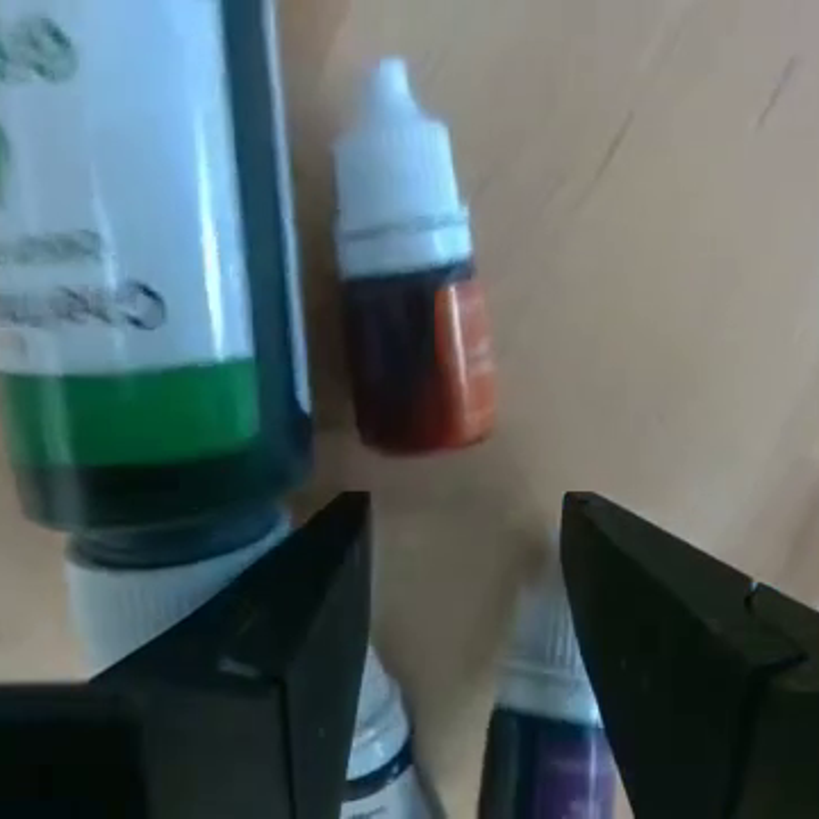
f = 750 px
### Sweeping across the image from its right edge, which of the larger green bottle seen at (110, 94) or the white cap seen at (403, 228) would the gripper draw level with first?
The white cap.

### Pushing it away from the image centre, which direction does the larger green bottle seen at (110, 94) go: right or left?
Left.

